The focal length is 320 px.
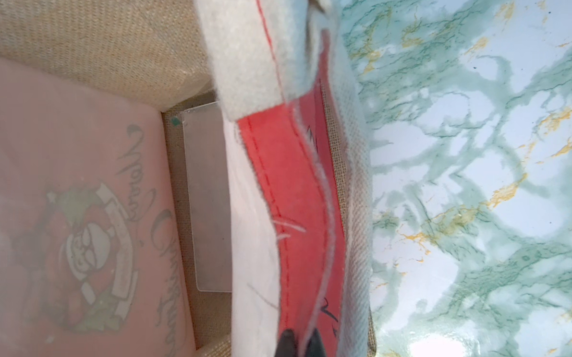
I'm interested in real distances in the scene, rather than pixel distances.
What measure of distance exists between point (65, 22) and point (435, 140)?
26.7cm

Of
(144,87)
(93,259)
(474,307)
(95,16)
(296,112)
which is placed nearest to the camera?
(296,112)

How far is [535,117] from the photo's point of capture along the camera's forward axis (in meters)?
0.261

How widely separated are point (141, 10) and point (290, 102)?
118mm

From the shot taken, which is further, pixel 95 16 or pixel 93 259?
pixel 93 259

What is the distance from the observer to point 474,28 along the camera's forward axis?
27.0 cm

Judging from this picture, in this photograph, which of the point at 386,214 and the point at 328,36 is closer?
the point at 328,36

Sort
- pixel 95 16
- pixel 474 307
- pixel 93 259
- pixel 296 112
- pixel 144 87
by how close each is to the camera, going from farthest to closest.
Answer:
pixel 474 307 > pixel 144 87 > pixel 93 259 > pixel 95 16 > pixel 296 112

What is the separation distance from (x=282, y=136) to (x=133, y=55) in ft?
0.510

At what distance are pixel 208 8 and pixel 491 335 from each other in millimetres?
308

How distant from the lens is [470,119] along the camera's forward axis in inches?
10.63

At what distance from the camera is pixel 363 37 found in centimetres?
28.8

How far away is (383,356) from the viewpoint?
28.2 cm

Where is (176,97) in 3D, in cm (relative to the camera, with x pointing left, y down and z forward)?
(9.4, -6.6, 27.5)

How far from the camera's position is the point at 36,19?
0.143m

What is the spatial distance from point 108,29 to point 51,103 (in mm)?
63

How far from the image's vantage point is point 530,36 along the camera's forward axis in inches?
10.33

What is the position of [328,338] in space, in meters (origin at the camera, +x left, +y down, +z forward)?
(-0.011, 0.040, 0.088)

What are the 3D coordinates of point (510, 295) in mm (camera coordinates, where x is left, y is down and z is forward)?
(-180, 88, 264)

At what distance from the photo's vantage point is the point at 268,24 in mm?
74

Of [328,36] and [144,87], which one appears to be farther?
[144,87]

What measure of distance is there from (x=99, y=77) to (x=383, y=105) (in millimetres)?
222

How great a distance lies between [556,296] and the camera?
0.258 m
